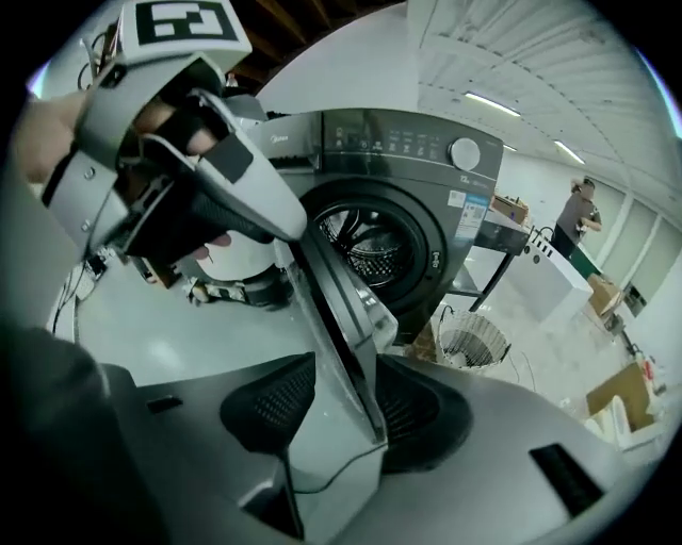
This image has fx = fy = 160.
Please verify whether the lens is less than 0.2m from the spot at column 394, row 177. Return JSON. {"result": false}
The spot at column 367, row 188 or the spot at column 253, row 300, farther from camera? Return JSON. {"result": "spot at column 253, row 300"}
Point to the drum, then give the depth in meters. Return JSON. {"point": [367, 246], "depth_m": 0.969}
